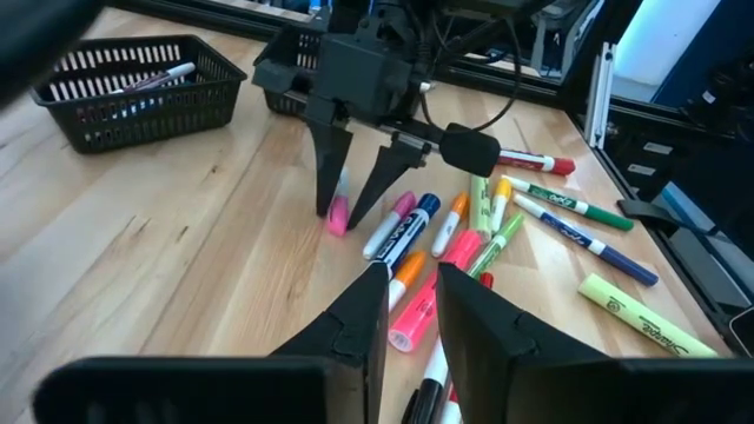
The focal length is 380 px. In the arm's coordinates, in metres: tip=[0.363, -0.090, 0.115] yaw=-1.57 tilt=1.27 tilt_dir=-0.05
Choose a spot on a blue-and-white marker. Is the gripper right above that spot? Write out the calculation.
Blue-and-white marker: pixel (595, 246)
Spot straight below the gripper: below the image
Error right in the image ≈ 0.200 m
Error up in the image ≈ 0.174 m
Image right, in the arm's axes = (cos(yaw), sin(yaw)) = (cos(-1.57), sin(-1.57)) = (0.001, -1.000)
Image up, in the arm's axes = (-sin(yaw), cos(yaw)) = (1.000, 0.001)
Move = error right · image right + error up · image up = 0.200 · (0.001, -1.000) + 0.174 · (1.000, 0.001) = (0.174, -0.200) m
Goal = tip + move = (0.363, -0.090) + (0.174, -0.200) = (0.537, -0.290) m
Length of the move = √(0.174² + (-0.200)²) = 0.265 m
Lined up (within 0.02 m)? 0.265 ≥ 0.02, so no
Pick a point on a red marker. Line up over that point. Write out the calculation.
Red marker: pixel (514, 158)
Spot straight below the gripper: below the image
Error right in the image ≈ 0.155 m
Error up in the image ≈ 0.295 m
Image right, in the arm's axes = (cos(yaw), sin(yaw)) = (cos(-1.57), sin(-1.57)) = (0.001, -1.000)
Image up, in the arm's axes = (-sin(yaw), cos(yaw)) = (1.000, 0.001)
Move = error right · image right + error up · image up = 0.155 · (0.001, -1.000) + 0.295 · (1.000, 0.001) = (0.295, -0.155) m
Goal = tip + move = (0.363, -0.090) + (0.295, -0.155) = (0.658, -0.245) m
Length of the move = √(0.295² + (-0.155)²) = 0.333 m
Lined up to begin with (within 0.02 m)? 0.333 ≥ 0.02, so no
